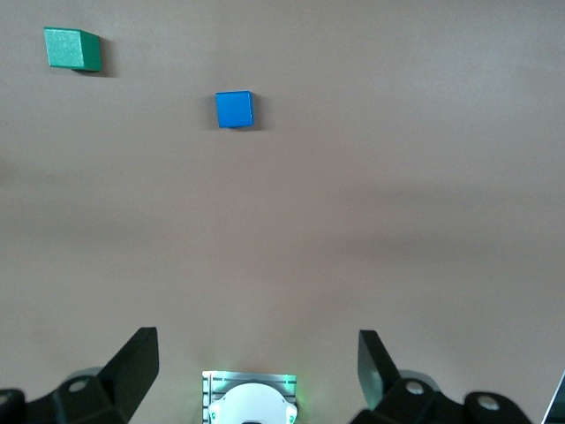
Determine the vertical component, in the gripper camera image, of the blue block @ (234, 105)'s offset from the gripper's pointing line. Give it in centimeters. No need to be exact. Number only. Count down as positive.
=> -18
Distance the end effector must still advance to come level with the blue block @ (234, 105) (centimeters)? No need to be exact. Number only.
=> 36
So is the blue block @ (234, 105) left of the fingers, or right of them?
=> left
